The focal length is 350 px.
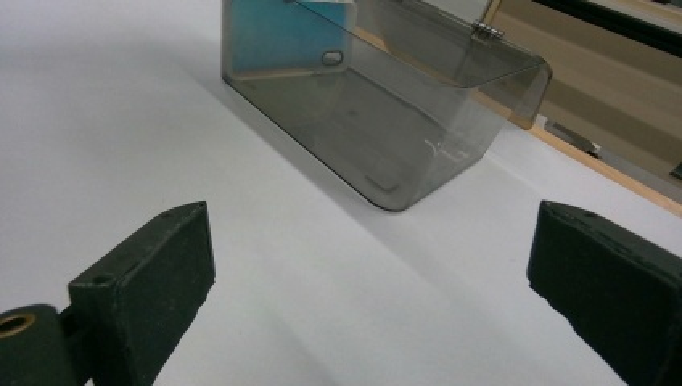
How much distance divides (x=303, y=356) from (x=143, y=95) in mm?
242

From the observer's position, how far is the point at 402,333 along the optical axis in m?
0.18

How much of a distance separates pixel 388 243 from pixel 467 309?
0.197 ft

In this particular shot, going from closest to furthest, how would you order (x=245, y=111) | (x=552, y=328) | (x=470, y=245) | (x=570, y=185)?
(x=552, y=328)
(x=470, y=245)
(x=245, y=111)
(x=570, y=185)

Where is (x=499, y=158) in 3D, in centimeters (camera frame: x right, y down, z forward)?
(15.8, -3.4, 34.6)

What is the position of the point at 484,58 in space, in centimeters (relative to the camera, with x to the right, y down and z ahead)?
(13.3, -12.3, 32.0)

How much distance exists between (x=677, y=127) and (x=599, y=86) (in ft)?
0.83

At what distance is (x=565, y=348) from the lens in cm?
19.8

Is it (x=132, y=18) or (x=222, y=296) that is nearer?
(x=222, y=296)

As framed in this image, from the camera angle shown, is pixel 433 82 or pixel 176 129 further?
pixel 176 129

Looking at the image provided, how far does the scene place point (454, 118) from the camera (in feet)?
0.66

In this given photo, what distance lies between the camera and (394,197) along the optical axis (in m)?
0.24

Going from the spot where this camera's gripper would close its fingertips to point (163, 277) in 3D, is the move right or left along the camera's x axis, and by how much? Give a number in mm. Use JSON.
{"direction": "left", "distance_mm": 44}

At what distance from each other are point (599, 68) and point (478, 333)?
52.60 inches

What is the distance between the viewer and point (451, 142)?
0.735ft

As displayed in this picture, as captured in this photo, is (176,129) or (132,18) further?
(132,18)

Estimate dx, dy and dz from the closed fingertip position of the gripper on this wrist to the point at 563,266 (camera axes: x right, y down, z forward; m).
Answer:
(0.041, 0.010, -0.034)

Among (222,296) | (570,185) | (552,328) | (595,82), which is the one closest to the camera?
(222,296)

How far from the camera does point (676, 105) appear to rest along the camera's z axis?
1.06 metres

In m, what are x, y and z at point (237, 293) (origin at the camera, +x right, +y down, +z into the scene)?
(-0.052, 0.051, 0.175)

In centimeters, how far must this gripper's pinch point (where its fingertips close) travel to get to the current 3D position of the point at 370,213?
13.1

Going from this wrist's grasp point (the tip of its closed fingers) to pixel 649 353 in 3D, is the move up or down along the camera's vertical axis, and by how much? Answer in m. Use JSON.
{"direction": "down", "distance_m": 0.022}

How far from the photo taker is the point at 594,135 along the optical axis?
4.085 feet

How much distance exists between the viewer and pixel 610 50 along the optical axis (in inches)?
43.98

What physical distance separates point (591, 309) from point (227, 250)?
0.17 metres

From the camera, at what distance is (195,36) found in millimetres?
387

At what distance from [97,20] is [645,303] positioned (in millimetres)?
472
